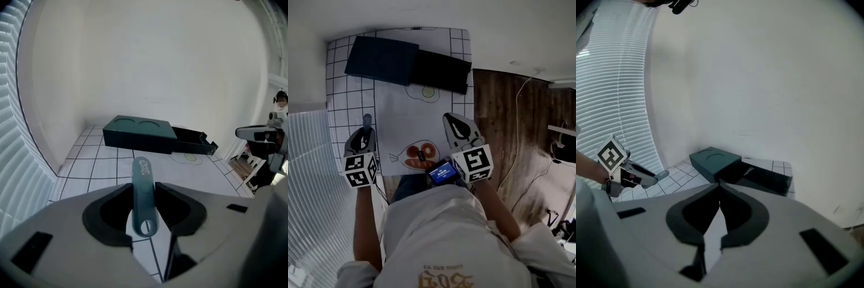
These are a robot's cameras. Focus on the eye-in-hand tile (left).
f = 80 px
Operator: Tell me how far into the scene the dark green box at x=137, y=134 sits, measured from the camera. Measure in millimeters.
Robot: It's 254 millimeters away.
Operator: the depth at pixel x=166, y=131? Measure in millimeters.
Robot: Approximately 284 millimeters.
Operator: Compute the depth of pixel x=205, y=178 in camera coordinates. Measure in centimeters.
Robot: That's 21.7 centimeters.
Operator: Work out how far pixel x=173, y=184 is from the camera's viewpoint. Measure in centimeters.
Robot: Pixel x=173, y=184 sits about 20.0 centimeters away.
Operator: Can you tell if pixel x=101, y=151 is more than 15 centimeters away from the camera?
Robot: yep
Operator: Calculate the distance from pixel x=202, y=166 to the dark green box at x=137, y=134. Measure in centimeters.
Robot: Approximately 24.4 centimeters.
